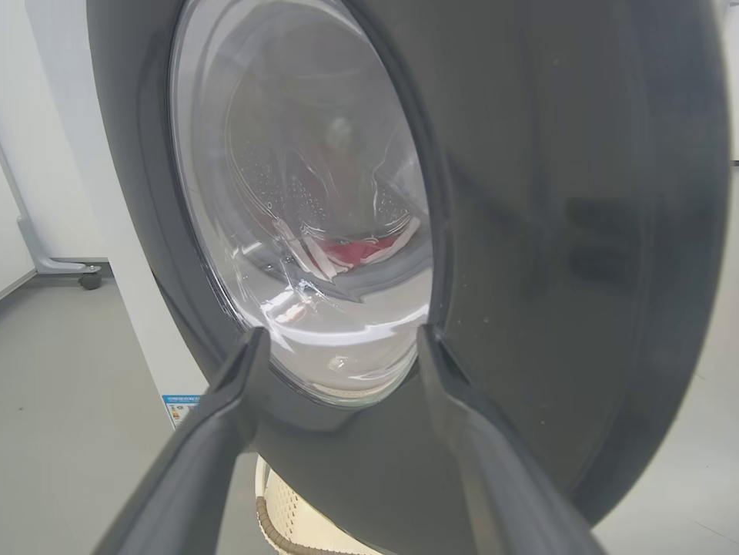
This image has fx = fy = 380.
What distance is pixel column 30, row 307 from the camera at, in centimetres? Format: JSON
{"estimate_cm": 76.2}

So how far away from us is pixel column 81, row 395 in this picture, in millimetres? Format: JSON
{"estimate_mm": 586}

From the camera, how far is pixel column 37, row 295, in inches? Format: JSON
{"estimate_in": 31.5}

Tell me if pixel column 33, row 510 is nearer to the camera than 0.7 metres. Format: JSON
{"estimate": true}

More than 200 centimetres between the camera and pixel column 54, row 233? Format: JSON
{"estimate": false}

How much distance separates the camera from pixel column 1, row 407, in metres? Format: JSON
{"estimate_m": 0.550}

